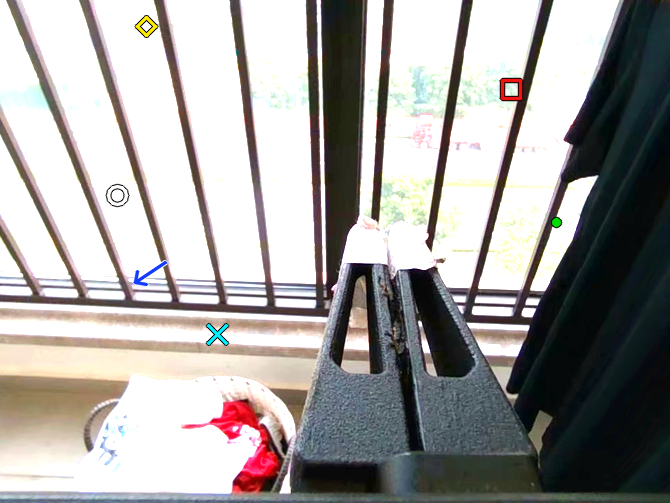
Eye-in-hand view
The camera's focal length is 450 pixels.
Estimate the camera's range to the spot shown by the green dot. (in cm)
99.5
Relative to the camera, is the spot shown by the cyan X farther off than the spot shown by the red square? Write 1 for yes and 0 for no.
1
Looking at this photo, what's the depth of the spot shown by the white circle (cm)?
103.2
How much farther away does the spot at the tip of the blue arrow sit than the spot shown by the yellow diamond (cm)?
41.5
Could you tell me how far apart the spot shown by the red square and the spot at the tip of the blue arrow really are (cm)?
100.7
